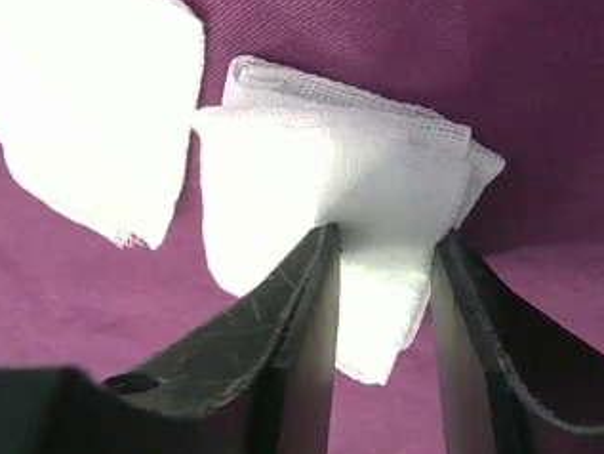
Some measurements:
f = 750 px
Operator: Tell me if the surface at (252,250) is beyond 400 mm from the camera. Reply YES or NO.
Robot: NO
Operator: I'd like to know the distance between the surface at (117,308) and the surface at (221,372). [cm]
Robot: 14.6 cm
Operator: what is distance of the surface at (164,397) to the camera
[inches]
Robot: 2.9 in
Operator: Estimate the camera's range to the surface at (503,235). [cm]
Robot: 14.0 cm
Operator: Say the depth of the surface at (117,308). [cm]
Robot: 22.1 cm
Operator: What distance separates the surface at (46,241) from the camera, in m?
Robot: 0.208 m
